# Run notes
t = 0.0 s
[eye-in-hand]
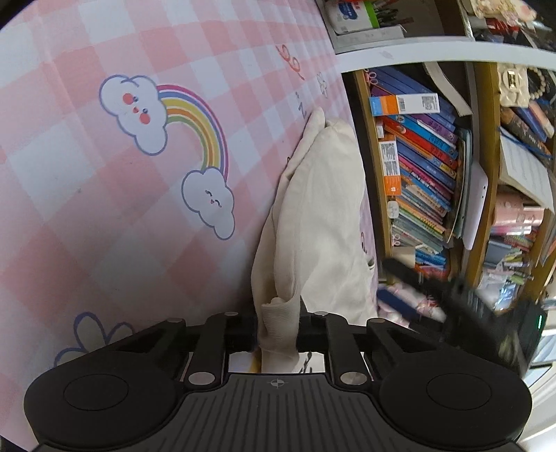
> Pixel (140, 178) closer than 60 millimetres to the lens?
no
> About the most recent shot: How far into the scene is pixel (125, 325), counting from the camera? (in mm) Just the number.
85
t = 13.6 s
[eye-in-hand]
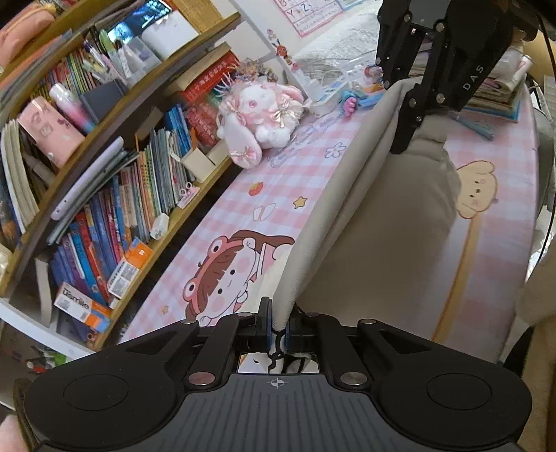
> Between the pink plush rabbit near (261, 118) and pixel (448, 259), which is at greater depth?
pink plush rabbit near (261, 118)
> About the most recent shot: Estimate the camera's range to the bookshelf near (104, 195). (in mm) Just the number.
495
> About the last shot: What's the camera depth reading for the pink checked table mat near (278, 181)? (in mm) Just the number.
489
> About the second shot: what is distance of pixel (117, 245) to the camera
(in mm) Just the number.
542
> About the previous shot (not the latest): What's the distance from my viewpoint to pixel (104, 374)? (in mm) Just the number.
53
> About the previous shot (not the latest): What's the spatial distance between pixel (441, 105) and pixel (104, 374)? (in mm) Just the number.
657
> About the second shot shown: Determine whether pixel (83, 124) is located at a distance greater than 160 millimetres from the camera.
yes
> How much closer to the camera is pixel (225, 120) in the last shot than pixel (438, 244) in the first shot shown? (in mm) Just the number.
139
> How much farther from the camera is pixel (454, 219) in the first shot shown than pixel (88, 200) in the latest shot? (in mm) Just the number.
84
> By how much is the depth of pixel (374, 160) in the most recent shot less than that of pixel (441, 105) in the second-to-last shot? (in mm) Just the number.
311
